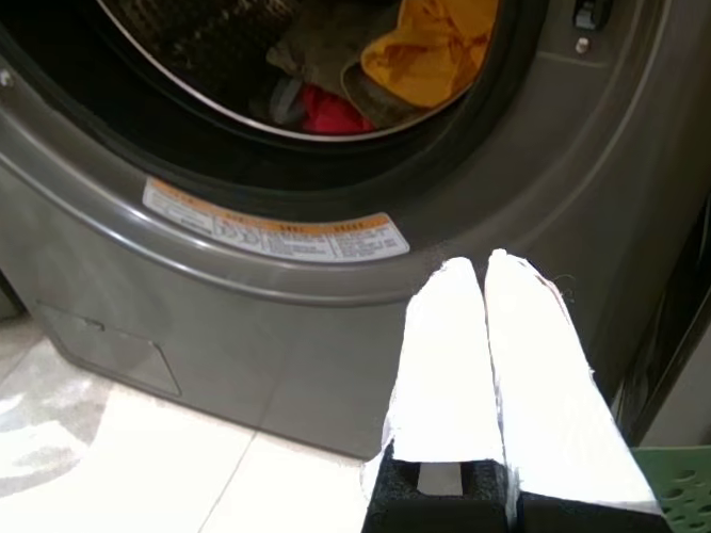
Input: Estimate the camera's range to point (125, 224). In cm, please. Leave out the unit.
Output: 61.1
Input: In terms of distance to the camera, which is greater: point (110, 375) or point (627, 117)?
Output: point (110, 375)
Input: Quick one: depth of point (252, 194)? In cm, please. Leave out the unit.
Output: 55.7
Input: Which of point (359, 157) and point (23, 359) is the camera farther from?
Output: point (23, 359)
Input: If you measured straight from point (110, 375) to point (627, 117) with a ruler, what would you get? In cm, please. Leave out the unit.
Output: 68.3
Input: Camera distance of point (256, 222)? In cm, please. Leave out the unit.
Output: 57.4
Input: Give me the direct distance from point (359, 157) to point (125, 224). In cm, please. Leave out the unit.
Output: 21.3
